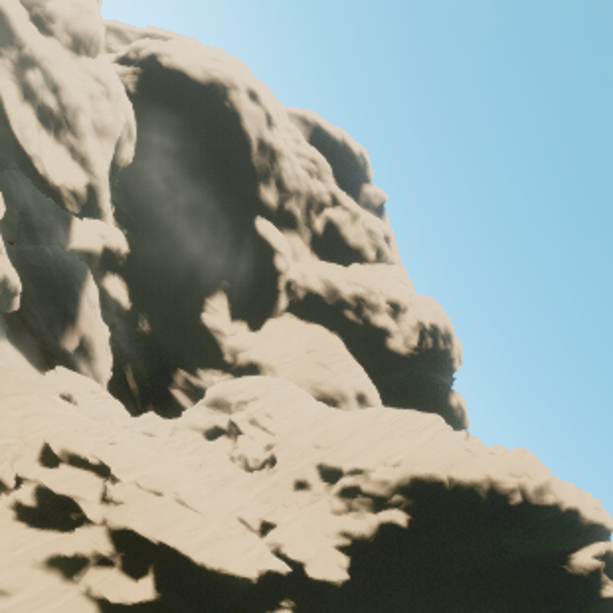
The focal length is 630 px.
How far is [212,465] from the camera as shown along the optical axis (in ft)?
179

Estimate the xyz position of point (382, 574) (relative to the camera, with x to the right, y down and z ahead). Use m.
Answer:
(5.51, 19.39, 43.17)

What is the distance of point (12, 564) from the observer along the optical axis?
114 ft

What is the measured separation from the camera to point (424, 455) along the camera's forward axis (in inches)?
1855

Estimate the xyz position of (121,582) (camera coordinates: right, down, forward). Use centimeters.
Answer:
(-1072, 1602, 3382)

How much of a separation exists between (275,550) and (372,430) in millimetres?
25117

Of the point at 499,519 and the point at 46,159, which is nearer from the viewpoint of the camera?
the point at 499,519

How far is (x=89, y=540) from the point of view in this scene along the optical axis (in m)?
36.4

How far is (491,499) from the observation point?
44.1m

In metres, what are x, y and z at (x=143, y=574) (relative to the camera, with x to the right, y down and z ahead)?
(-9.61, 15.82, 34.53)

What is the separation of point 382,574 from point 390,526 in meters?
3.65

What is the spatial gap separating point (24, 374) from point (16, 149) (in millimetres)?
33730

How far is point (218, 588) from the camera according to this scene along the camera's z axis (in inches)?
1423

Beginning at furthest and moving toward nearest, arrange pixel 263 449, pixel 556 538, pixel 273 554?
1. pixel 263 449
2. pixel 556 538
3. pixel 273 554

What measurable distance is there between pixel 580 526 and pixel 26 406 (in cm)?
4311

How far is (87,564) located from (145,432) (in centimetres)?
3044

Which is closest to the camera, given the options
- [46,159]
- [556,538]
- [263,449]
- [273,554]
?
[273,554]

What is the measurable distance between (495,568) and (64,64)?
252 feet

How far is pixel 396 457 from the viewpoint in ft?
154

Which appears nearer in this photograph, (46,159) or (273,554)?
(273,554)

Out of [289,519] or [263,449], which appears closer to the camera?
[289,519]

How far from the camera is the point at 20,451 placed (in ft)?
144

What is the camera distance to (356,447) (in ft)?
166
